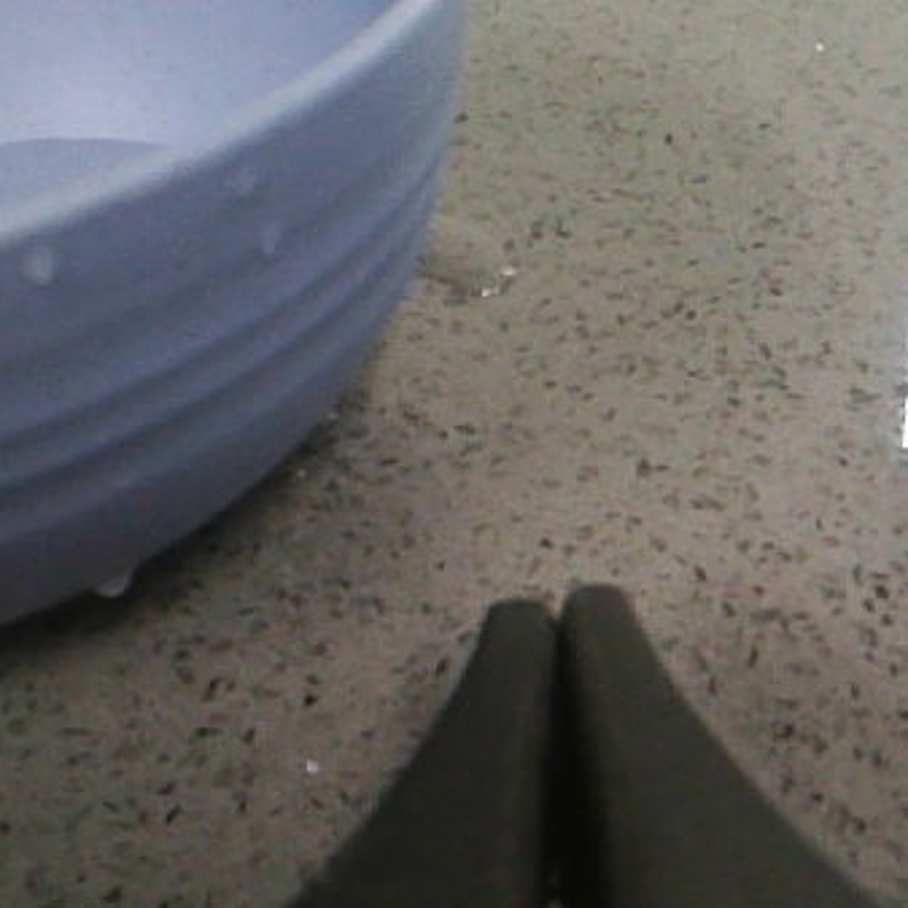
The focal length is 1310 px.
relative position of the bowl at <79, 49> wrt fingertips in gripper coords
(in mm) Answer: left 81 millimeters / up 37 millimeters / forward 129 millimeters
